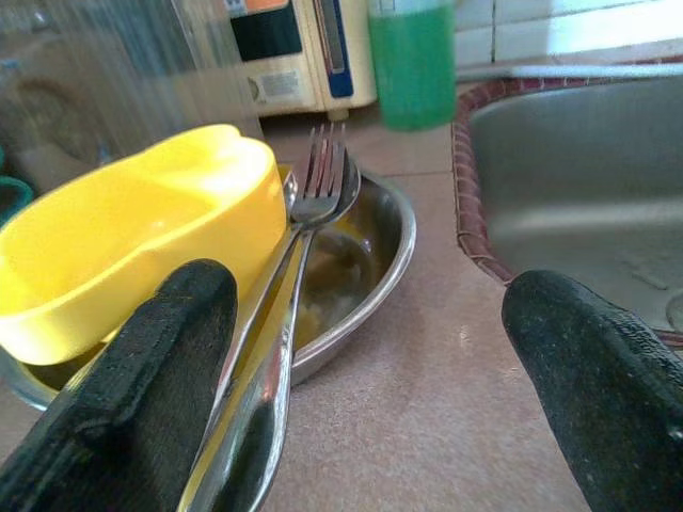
Operator: What's the camera's distance to the spot at pixel 431,450?
Robot: Approx. 12.2 cm
Operator: How distant is the spot at pixel 196,118 from the spot at pixel 416,457?
Robot: Approx. 23.2 cm
Operator: Tell me how far into the scene the spot at pixel 584,459 sits, measured from the camera.
Robot: Approx. 7.3 cm
